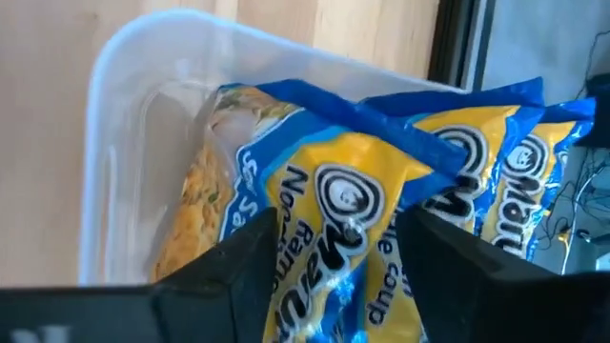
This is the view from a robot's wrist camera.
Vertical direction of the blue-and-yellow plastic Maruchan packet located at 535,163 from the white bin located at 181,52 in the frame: down
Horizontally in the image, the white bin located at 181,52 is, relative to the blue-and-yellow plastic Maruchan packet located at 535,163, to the left.
